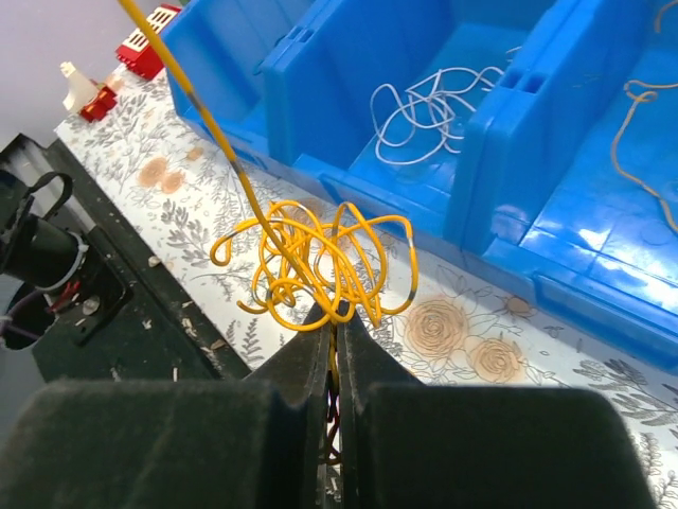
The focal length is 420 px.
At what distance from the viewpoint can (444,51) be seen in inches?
14.58

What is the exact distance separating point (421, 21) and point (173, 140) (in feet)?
0.968

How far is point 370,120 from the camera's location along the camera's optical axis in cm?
34.5

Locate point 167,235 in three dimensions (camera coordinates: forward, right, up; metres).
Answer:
(0.405, -0.167, 0.023)

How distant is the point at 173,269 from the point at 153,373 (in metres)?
0.094

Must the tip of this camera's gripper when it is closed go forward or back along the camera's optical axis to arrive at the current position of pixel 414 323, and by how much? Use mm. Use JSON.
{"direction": "forward", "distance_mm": 128}

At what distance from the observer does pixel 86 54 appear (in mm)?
620

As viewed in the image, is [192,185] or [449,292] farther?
[192,185]

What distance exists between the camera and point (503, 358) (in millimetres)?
248

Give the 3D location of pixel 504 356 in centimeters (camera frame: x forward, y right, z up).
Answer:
(24.8, 9.9, -5.8)

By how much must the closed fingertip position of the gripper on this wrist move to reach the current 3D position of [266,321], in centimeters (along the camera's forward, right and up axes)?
(17.1, -5.5, -2.9)

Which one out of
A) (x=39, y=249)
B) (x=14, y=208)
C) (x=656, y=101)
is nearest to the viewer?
(x=656, y=101)

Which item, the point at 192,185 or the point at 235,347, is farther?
the point at 192,185

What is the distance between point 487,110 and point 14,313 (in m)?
0.520

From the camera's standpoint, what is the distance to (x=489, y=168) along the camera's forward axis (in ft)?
0.641

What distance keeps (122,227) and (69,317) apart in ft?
0.346

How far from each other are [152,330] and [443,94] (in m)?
0.322

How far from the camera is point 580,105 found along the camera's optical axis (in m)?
0.239

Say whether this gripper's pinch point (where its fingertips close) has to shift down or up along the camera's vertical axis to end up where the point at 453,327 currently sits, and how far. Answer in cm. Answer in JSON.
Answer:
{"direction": "down", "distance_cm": 2.4}

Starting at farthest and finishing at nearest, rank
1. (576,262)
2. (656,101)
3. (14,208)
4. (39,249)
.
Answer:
(39,249) > (14,208) > (656,101) > (576,262)

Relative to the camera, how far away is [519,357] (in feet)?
0.805

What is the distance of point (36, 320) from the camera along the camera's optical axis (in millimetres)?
443

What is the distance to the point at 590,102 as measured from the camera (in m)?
0.252

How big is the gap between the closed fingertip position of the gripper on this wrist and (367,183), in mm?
142

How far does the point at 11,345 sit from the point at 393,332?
1.338 feet

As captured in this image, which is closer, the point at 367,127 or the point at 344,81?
the point at 344,81

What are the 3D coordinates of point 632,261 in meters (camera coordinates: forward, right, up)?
(0.243, 0.173, -0.001)
